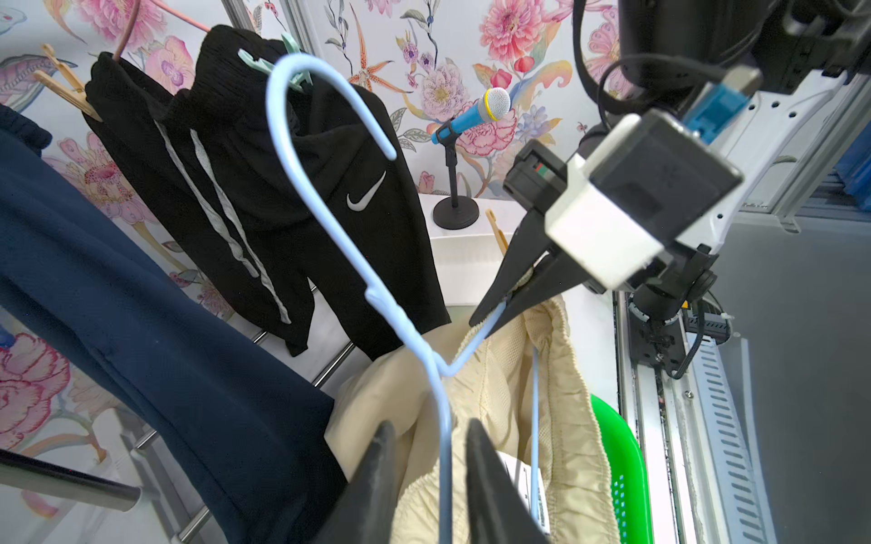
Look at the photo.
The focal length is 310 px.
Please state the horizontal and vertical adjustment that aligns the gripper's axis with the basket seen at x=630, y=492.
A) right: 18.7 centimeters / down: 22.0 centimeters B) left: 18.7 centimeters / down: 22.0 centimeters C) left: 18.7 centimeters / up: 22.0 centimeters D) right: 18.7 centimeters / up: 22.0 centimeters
A
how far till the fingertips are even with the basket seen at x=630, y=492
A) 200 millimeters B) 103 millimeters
B
